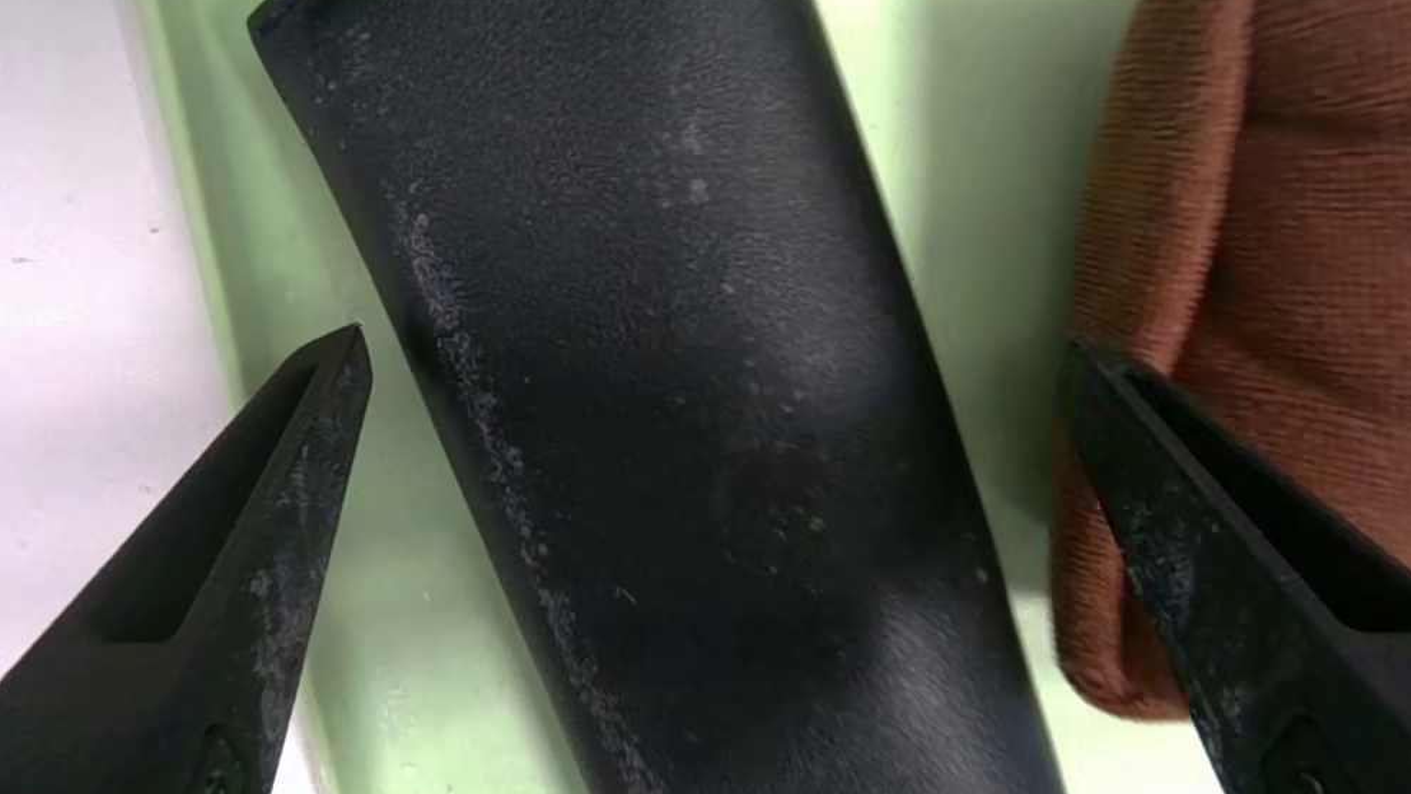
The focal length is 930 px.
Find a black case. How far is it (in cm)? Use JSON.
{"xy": [653, 371], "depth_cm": 12.3}
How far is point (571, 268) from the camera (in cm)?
12.1
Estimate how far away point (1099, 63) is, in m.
0.161
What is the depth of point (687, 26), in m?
0.116
